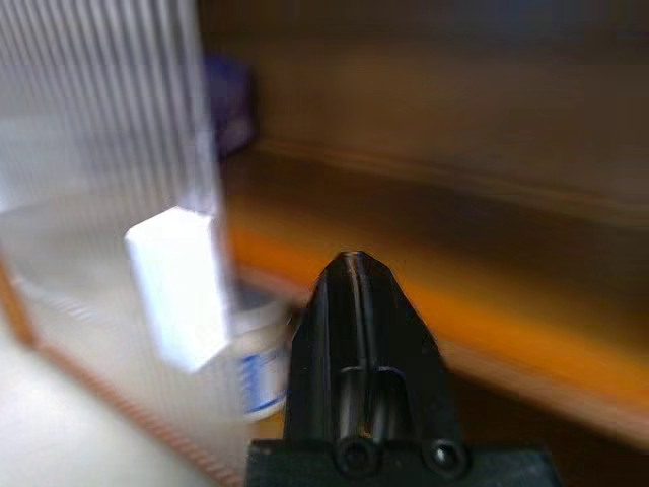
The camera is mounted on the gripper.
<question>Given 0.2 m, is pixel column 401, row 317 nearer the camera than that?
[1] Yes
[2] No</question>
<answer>[1] Yes</answer>
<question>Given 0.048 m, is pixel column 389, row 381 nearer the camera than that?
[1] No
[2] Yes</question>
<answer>[1] No</answer>
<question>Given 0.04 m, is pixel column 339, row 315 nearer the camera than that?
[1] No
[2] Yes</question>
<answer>[1] No</answer>
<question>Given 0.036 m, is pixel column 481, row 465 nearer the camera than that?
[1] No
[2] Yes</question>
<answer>[1] No</answer>
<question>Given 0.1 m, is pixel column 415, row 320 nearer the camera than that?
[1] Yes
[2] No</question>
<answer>[1] Yes</answer>
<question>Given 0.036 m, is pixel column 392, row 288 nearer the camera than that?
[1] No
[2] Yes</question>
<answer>[1] No</answer>
